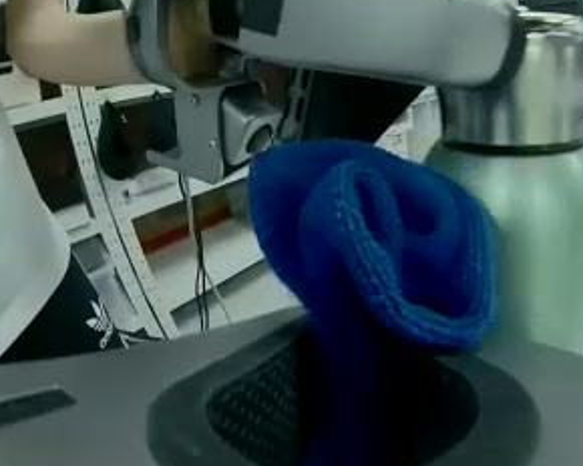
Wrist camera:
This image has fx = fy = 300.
Query: Am I right that point (238, 95) is closer to the camera than point (262, 274), or not? Yes or no?
Result: yes
Query: What's the distance to point (105, 111) from the camera position in centimetres?
Result: 93.5 cm
Query: Distance of point (393, 145) relative to point (238, 95) in centimetres?
Result: 232.8 cm
Query: Is point (393, 145) farther from the camera than point (181, 75), or is it the other way around?
Result: point (393, 145)
Query: When you look at this photo, can you tell me which of the two, point (256, 256) or point (131, 225), is positioned farther away from the camera that took it?
Result: point (256, 256)
